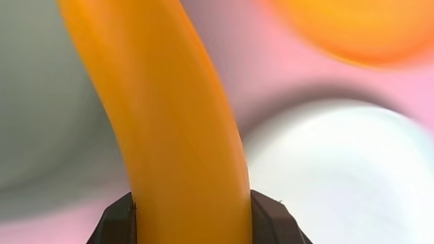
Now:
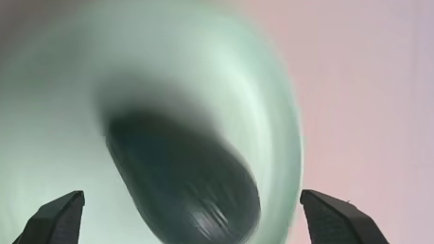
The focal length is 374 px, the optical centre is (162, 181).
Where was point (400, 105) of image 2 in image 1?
out of view
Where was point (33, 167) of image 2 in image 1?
hidden
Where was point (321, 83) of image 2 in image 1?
out of view
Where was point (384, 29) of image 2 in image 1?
out of view
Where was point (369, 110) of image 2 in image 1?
out of view
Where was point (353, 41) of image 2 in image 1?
out of view
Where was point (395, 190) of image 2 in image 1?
out of view
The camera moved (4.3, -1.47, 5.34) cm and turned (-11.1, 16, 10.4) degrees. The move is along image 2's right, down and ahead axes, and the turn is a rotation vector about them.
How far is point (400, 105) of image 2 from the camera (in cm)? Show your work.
Match in image 1: out of view, so can't triangulate
Depth by eye: about 31.0 cm
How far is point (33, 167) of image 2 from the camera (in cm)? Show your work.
Match in image 1: hidden, so can't triangulate
Depth by eye: about 17.4 cm
